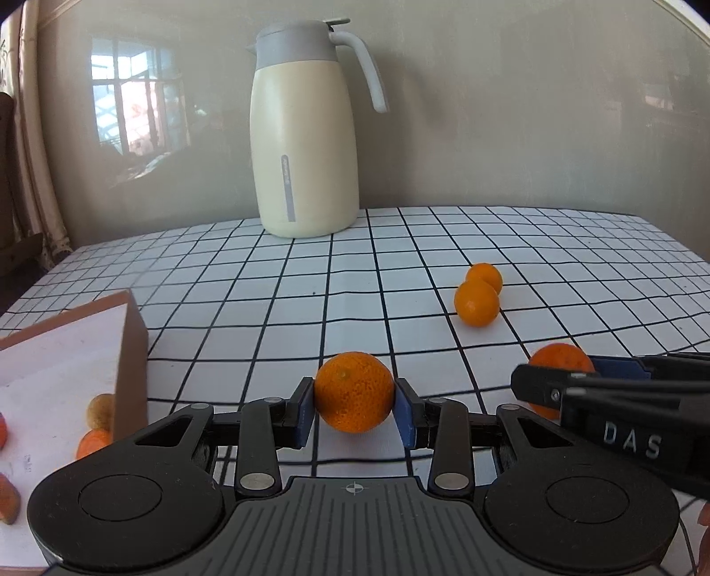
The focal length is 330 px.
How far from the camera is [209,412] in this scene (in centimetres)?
8.8

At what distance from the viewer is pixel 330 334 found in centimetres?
24.1

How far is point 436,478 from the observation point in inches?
2.45

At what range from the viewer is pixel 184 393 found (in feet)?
0.64

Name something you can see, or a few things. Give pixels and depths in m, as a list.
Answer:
- checked tablecloth [275, 283]: 0.310 m
- cream thermal jug [303, 142]: 0.335 m
- mandarin [355, 393]: 0.132 m
- cardboard box [128, 354]: 0.174 m

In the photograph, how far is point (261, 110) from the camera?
323 millimetres

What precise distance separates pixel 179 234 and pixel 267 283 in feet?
0.84

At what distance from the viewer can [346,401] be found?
13.1cm

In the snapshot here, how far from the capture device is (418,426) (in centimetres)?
10.0

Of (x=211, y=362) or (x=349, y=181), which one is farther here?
(x=349, y=181)

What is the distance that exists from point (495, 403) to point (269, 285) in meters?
0.22

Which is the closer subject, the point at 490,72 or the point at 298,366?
the point at 298,366

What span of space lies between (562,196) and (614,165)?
15.5 centimetres

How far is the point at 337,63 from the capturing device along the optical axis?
31.5 cm

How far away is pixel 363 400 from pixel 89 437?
0.496ft

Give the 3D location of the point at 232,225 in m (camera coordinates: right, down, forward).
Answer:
(-0.185, -0.122, 0.466)

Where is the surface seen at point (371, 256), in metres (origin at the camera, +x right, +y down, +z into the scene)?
(0.016, -0.052, 0.347)

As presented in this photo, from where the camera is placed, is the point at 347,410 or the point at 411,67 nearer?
the point at 347,410
